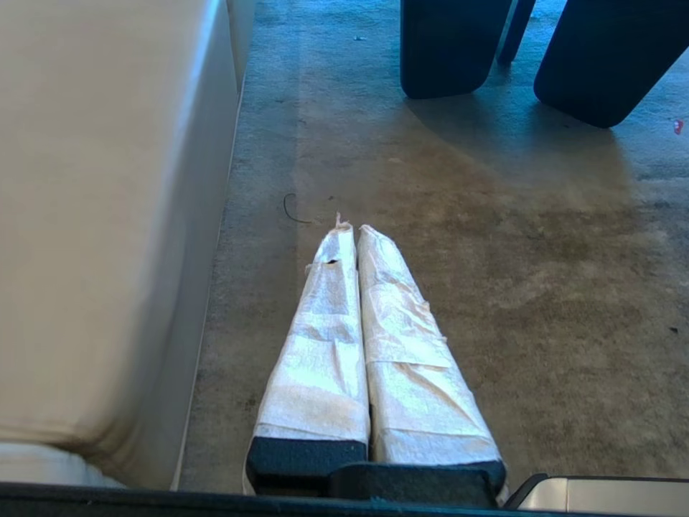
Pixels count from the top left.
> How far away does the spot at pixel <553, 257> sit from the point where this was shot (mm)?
Approximately 969 millimeters.
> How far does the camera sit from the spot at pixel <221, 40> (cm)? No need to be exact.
Its depth is about 73 centimeters.
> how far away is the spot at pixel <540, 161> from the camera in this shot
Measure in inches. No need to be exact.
The camera is 45 inches from the spot at pixel <540, 161>.
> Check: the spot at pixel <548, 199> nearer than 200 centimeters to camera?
yep
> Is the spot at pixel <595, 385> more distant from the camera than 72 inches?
nope
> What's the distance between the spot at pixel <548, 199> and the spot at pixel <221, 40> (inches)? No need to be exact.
Looks like 30 inches.
